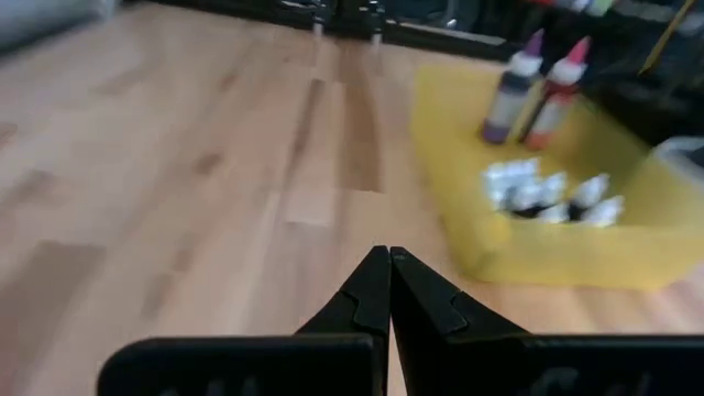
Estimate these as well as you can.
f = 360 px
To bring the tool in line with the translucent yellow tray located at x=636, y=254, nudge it right.
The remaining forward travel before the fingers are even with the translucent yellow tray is 11.5cm.
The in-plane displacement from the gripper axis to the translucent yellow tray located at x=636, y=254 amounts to 18.0cm right and 6.3cm down.
